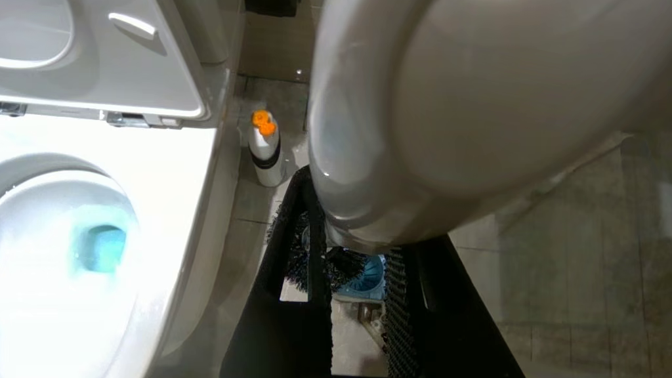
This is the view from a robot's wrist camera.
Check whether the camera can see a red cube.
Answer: no
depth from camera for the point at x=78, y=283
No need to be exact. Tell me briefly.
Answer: About 0.66m from the camera.
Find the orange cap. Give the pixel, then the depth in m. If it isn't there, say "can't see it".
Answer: x=267, y=128, 0.73m
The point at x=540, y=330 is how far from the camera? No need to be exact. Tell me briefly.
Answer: I'd estimate 0.92m.
